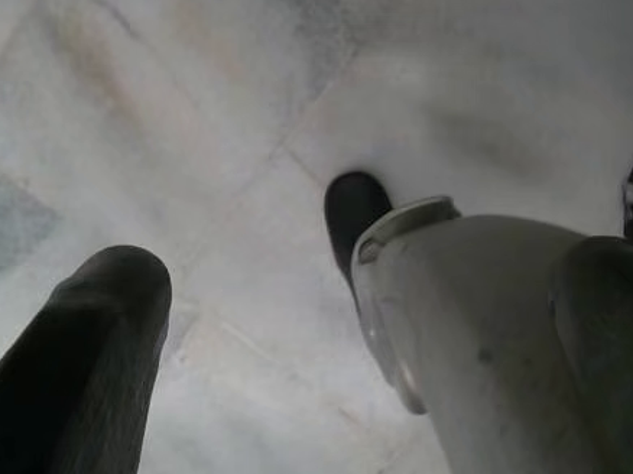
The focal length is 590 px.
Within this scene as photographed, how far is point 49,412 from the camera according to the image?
6.0 cm

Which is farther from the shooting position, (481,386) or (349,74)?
(349,74)

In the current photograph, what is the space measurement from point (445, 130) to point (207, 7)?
24.5 centimetres

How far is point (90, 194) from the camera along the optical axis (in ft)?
1.857

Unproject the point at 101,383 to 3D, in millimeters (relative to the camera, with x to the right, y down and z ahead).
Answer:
(-25, 17, 68)

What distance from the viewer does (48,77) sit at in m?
0.547

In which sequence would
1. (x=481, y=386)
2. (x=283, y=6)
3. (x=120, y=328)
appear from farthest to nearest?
(x=283, y=6) > (x=481, y=386) > (x=120, y=328)

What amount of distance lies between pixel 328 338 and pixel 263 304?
7.4 cm

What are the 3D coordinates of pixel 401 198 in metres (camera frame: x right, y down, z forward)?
(0.080, -0.036, 0.562)

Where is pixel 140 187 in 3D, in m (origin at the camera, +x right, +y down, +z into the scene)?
(-0.168, -0.048, 0.564)

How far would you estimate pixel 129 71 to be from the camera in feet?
1.784

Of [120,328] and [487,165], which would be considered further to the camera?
[487,165]

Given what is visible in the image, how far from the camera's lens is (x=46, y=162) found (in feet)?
1.842

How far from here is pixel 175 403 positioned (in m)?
0.603

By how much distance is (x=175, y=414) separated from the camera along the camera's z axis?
60.5 centimetres

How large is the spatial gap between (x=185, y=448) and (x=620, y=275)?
596mm

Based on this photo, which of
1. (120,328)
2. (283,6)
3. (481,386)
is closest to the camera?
(120,328)

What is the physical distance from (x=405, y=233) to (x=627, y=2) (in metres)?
0.399

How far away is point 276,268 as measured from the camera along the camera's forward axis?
1.890 feet

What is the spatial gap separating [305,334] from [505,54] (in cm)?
32.6

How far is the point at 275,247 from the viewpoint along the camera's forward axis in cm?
57.2

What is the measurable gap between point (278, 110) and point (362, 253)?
271 mm

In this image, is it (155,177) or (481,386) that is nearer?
(481,386)
